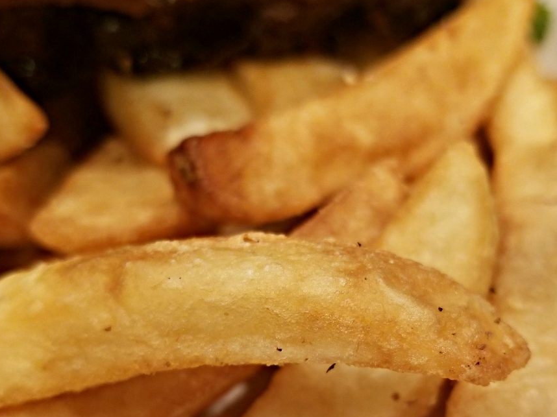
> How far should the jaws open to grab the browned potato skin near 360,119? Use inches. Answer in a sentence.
To fit around the browned potato skin near 360,119, the fingers should spread 0.7 in.
